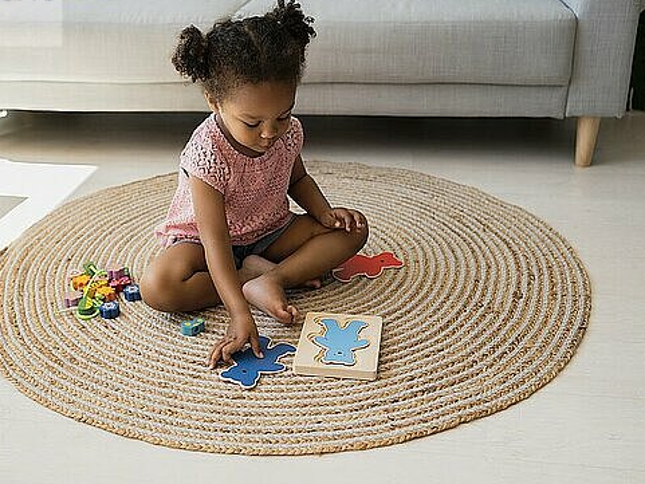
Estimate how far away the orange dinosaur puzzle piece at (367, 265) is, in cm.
203.6
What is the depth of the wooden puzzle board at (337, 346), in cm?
168.5
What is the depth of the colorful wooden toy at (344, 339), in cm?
171.2
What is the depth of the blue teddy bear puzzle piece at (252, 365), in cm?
167.7
